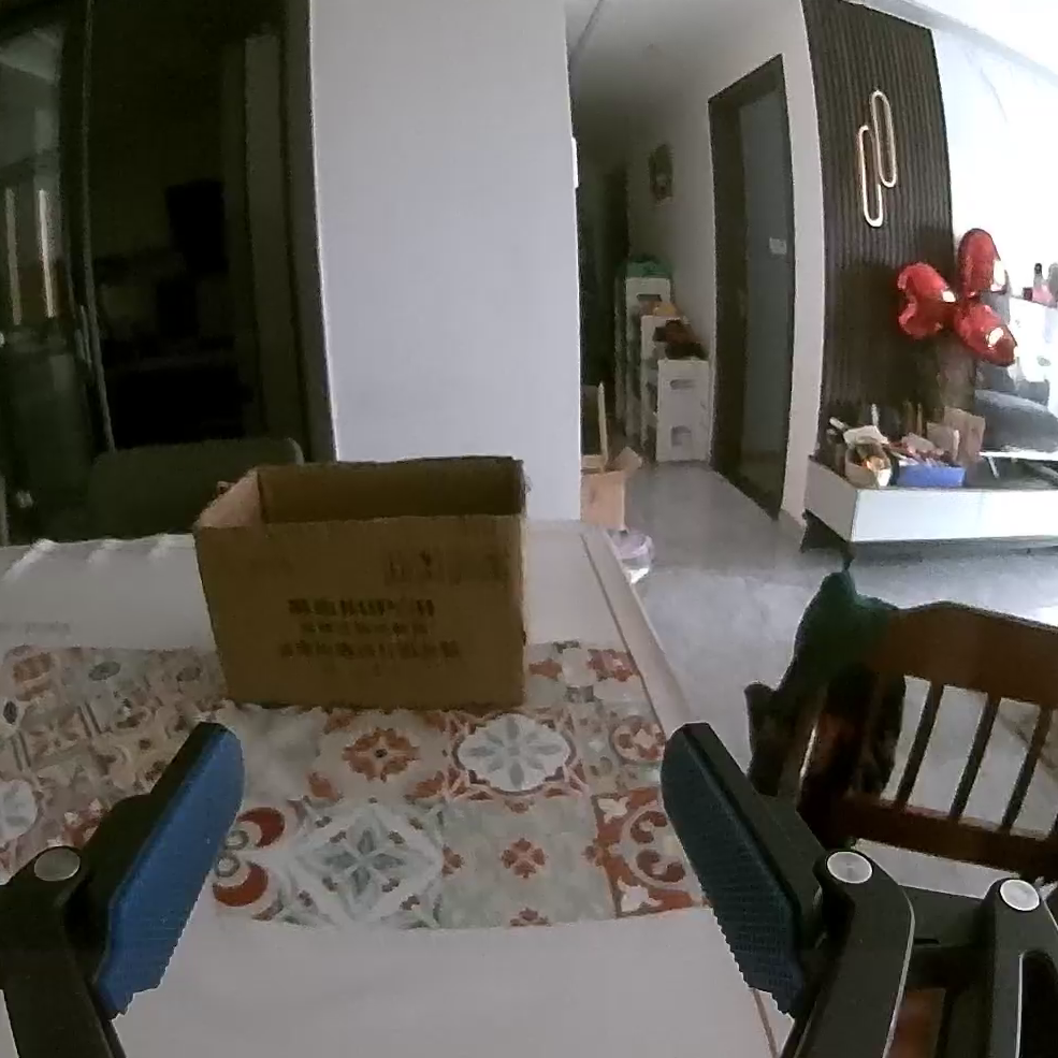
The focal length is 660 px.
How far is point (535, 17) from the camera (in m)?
1.18
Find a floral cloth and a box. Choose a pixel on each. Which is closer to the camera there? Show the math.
Floral cloth: at (529, 817), depth: about 37.8 cm
Box: at (356, 584), depth: about 44.5 cm
Comparison: 37.8 < 44.5
Closer: floral cloth
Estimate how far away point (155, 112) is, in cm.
140.6
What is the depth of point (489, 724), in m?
0.47
